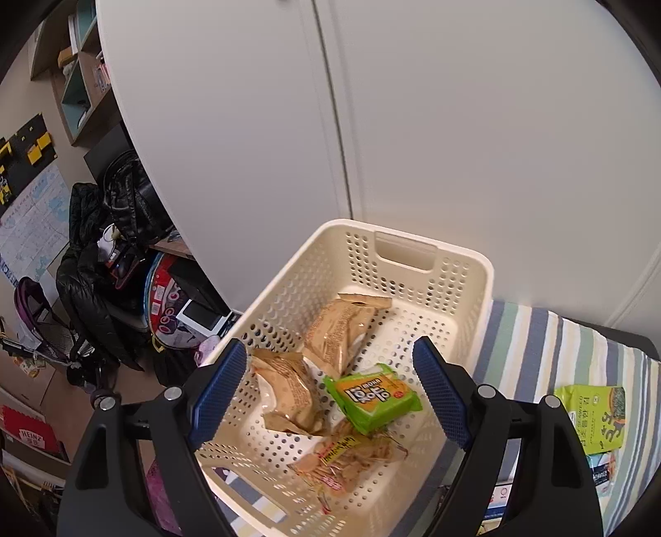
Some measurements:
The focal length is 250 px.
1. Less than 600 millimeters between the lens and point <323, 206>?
Yes
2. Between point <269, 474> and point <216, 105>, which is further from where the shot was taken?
Point <216, 105>
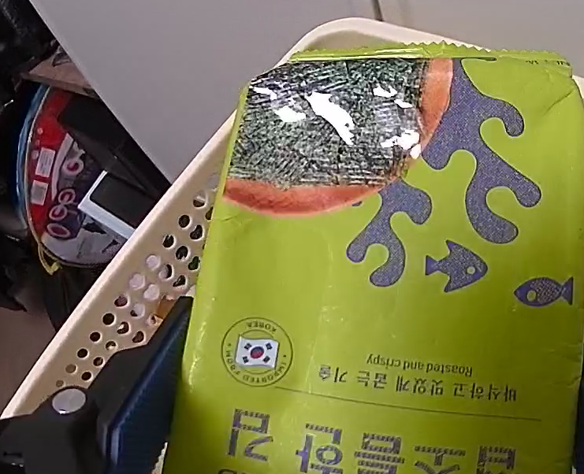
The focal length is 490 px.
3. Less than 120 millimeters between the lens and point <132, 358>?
Yes
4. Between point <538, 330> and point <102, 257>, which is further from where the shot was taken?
Point <102, 257>
